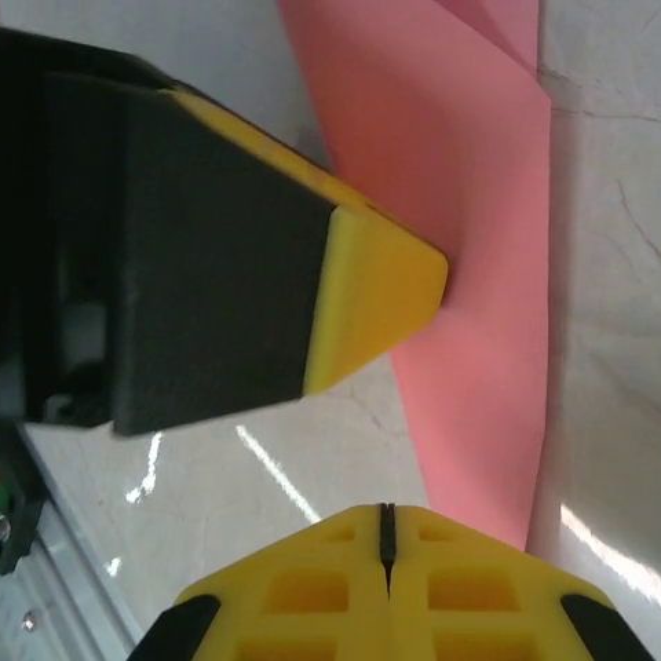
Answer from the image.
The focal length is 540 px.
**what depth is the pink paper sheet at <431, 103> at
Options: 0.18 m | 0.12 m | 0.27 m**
0.12 m

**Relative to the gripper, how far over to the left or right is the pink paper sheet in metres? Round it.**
right 0.01 m

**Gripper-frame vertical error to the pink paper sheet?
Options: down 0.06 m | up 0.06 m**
up 0.06 m

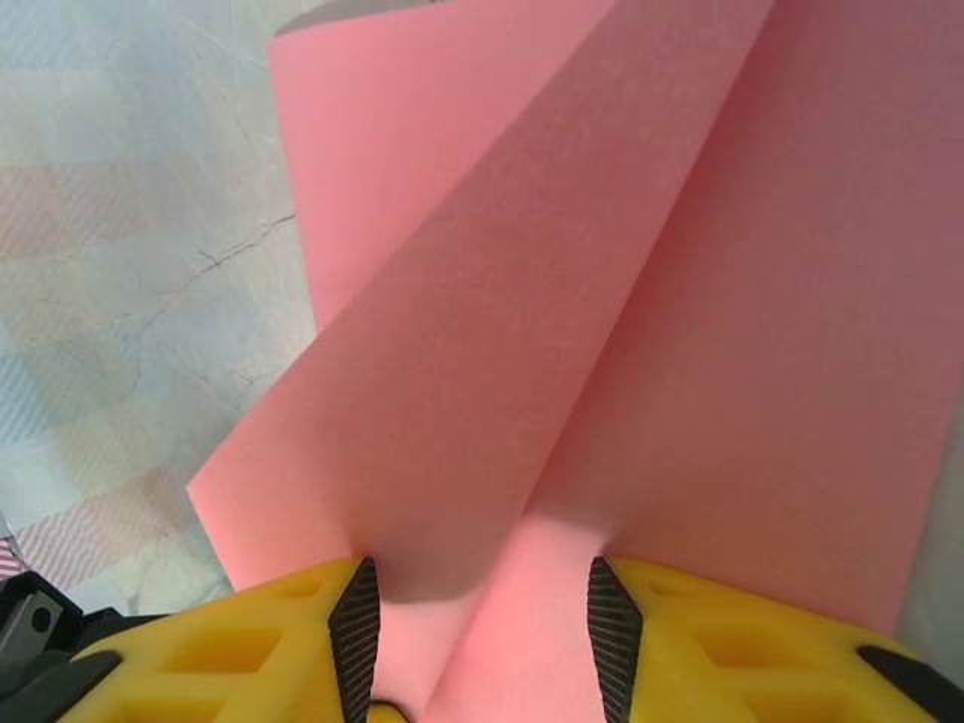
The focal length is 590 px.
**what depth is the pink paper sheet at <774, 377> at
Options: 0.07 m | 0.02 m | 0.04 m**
0.07 m

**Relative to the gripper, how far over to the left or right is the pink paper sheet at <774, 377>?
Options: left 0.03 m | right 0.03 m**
right 0.03 m

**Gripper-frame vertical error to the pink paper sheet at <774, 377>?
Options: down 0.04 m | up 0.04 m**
up 0.04 m

